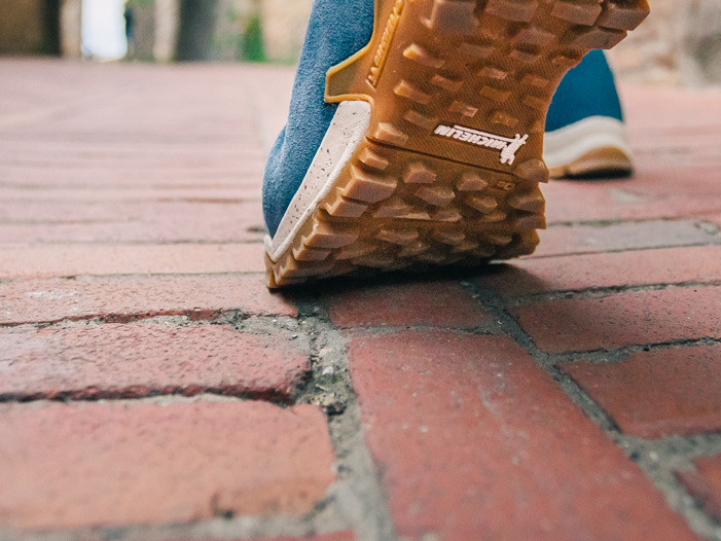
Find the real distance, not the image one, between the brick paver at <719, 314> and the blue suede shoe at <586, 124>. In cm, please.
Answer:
26.2 cm
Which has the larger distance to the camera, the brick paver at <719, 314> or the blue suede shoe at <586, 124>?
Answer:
the blue suede shoe
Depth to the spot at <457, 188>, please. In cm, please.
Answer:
32.9 cm
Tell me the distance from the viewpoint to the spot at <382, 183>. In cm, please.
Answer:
31.0 cm
